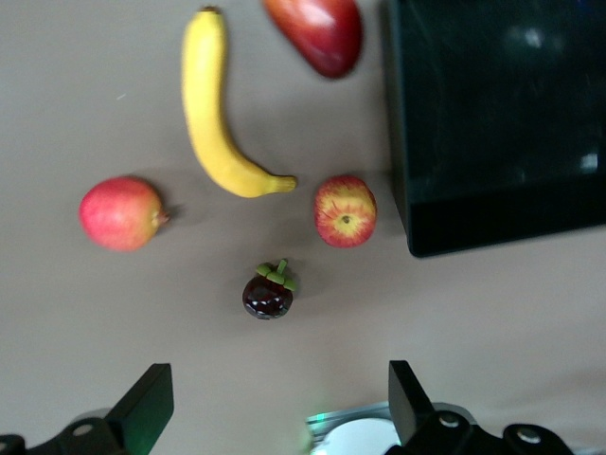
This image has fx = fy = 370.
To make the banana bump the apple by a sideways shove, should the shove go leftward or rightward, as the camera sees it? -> rightward
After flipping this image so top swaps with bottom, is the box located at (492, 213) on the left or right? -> right
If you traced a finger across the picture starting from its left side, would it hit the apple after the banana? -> yes
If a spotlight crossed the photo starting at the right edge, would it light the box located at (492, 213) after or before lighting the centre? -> before
